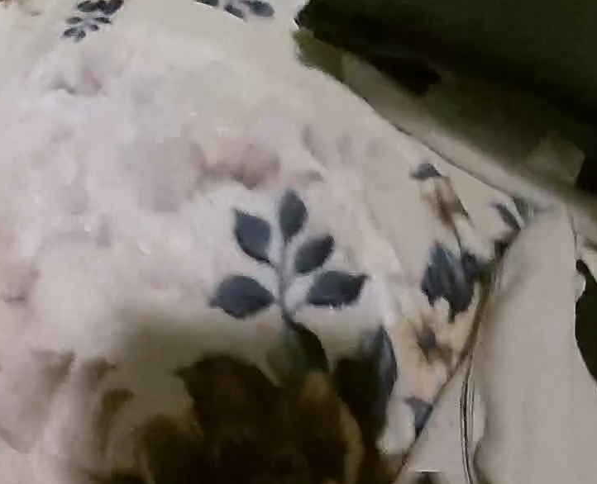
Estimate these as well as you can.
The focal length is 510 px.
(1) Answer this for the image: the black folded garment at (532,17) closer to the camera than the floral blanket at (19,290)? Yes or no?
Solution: No
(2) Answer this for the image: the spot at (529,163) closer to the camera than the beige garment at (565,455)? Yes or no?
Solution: No
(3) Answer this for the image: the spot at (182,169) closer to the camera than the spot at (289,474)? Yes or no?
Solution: No
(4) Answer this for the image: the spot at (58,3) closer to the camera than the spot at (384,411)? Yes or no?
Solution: No
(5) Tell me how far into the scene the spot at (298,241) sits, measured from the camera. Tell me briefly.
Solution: Looks like 0.243 metres.
